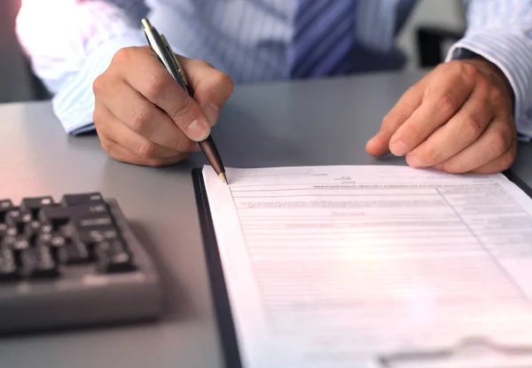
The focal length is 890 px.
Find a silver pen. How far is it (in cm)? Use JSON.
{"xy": [183, 82], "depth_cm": 64.6}
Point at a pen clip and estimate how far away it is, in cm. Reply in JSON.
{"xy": [175, 60], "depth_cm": 65.4}
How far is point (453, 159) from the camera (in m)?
0.65
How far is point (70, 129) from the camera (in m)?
0.73
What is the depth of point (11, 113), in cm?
78.6
